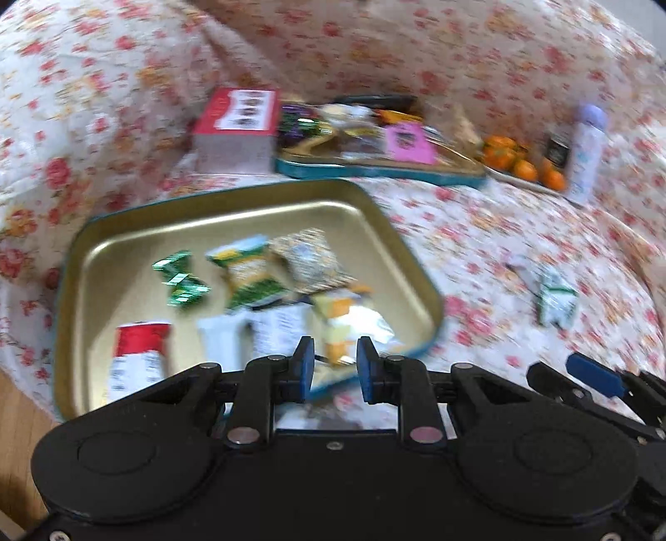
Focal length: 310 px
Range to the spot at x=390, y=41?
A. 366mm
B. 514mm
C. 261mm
A.

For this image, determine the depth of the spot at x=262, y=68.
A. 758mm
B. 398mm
B.

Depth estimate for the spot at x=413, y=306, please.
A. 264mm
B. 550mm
A.

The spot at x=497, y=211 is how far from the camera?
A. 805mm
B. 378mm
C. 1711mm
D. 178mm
B.

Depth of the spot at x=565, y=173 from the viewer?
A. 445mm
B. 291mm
A.

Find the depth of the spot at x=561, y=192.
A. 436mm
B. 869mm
A.

